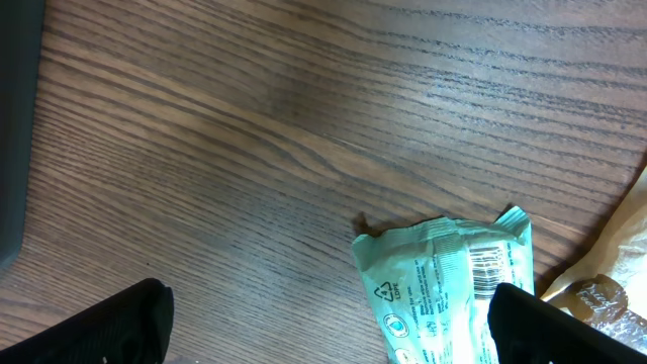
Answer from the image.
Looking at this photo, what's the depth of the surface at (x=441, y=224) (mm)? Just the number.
158
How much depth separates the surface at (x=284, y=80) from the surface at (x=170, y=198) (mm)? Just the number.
24
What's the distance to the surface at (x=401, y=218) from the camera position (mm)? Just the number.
163
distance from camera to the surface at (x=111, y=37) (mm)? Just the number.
155
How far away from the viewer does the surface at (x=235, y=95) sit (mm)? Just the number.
156
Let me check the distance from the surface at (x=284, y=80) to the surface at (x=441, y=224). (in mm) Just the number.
101
